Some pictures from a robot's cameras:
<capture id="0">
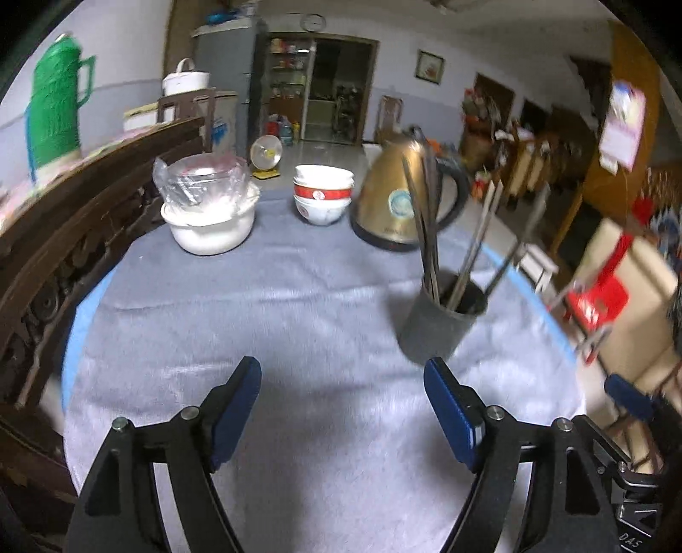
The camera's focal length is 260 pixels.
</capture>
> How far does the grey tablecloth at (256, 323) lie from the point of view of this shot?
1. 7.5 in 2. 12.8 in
2.
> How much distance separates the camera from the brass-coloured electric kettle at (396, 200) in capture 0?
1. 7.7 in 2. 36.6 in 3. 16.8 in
3.
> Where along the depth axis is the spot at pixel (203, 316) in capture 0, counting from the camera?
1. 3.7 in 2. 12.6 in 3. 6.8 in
2.
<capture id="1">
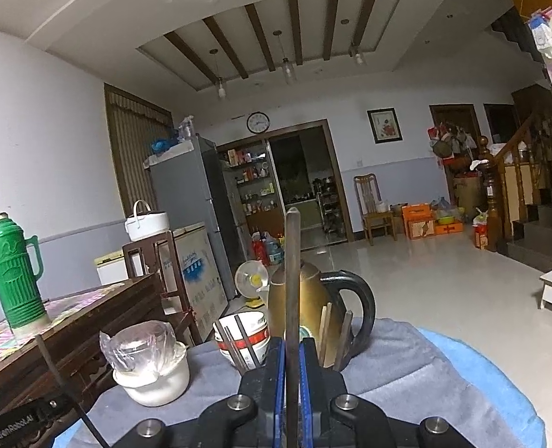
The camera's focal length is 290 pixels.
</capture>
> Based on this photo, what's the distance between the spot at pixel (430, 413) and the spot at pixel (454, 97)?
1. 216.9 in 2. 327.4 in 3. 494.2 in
1.
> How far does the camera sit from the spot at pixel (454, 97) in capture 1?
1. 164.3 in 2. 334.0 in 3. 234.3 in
1.
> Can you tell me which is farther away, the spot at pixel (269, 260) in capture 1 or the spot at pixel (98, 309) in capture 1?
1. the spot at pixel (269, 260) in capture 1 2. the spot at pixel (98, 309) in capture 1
1.
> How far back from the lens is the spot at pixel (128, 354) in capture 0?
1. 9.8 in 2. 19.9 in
1.
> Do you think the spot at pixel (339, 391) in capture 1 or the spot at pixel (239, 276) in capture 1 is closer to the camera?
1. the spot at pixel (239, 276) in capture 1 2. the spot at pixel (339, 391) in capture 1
2.
